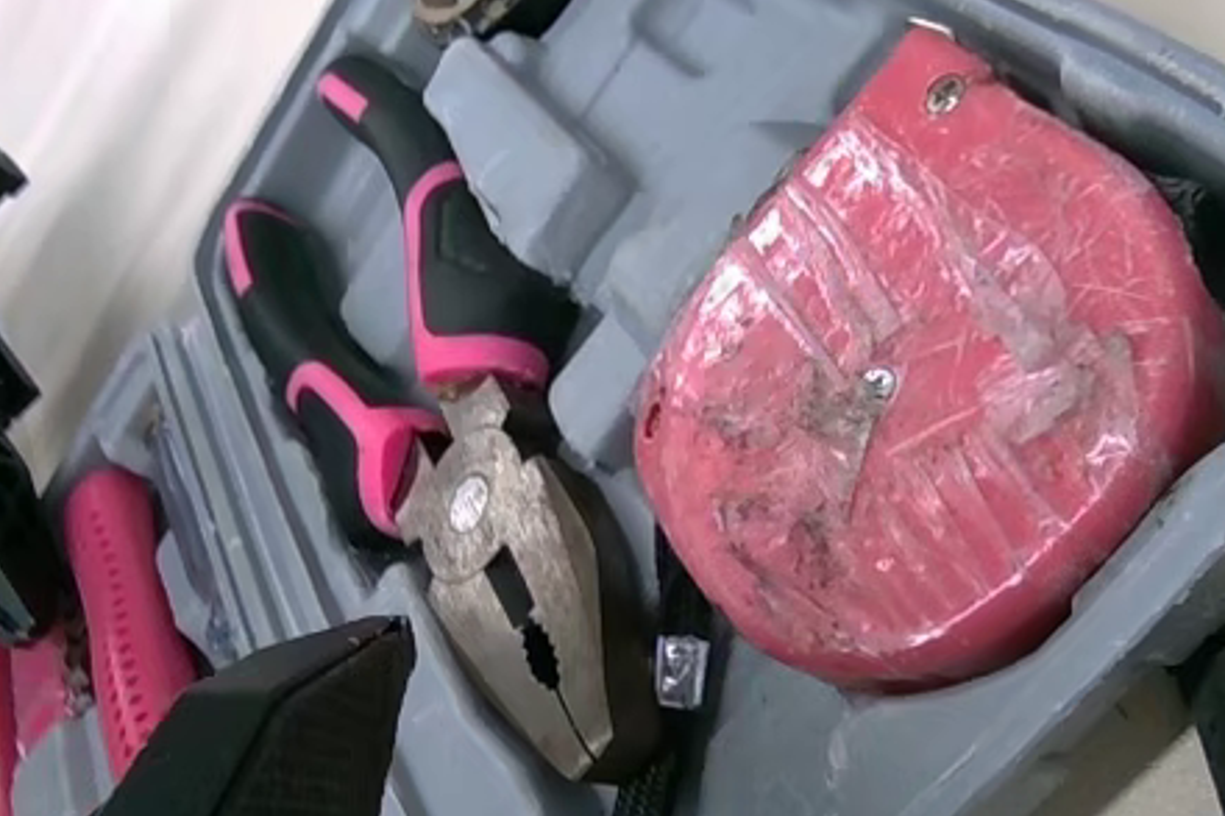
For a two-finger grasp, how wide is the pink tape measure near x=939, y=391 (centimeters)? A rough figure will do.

5 centimeters

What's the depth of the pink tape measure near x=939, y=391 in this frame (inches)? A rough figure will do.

4 inches

